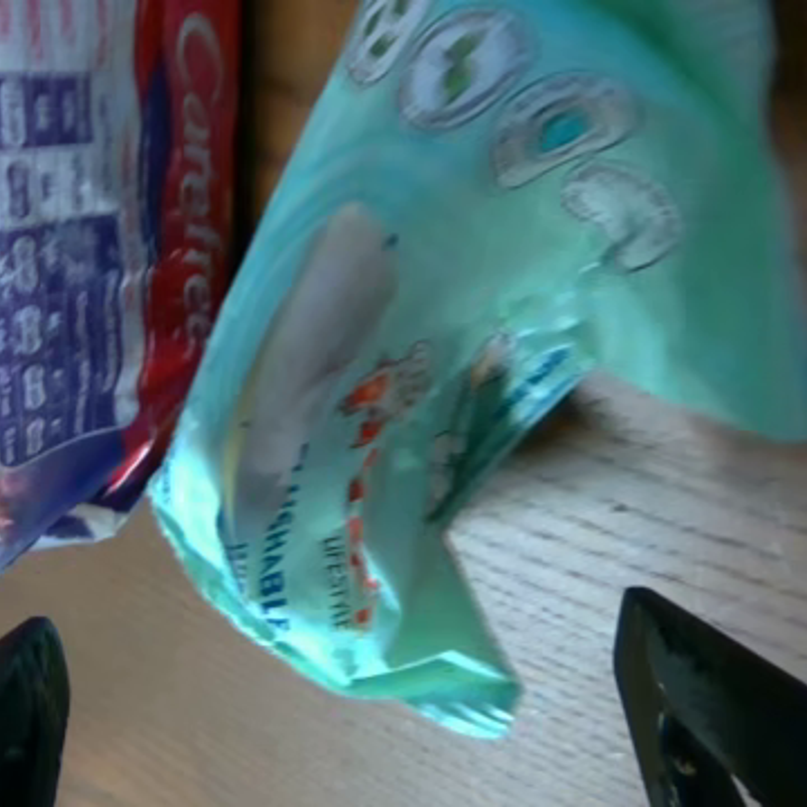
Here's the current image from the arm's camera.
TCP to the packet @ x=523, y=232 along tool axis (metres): 0.007
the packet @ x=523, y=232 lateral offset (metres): right by 0.022
